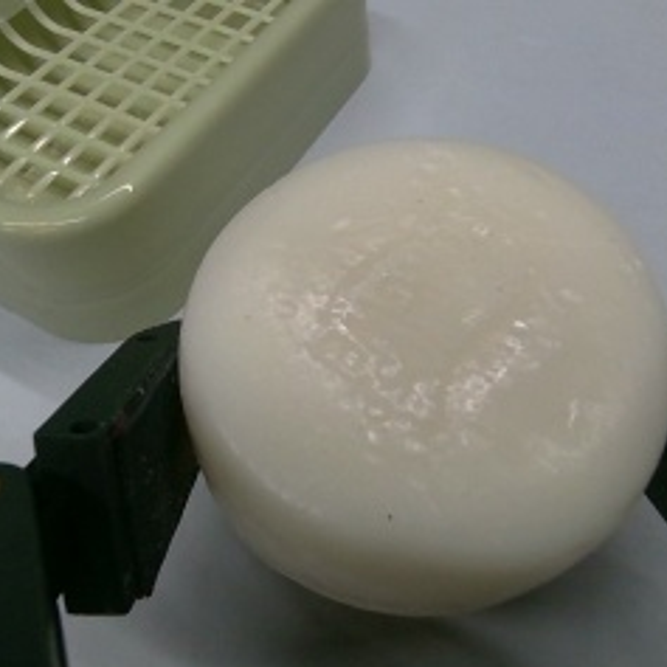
From this photo, how wide is the round white soap bar near (x=429, y=336)?
Answer: 0.058 metres
Need depth of the round white soap bar near (x=429, y=336) from the camera.
Answer: 0.071 metres
camera to the soap dish near (x=46, y=136) distance pls
Answer: 0.140 metres
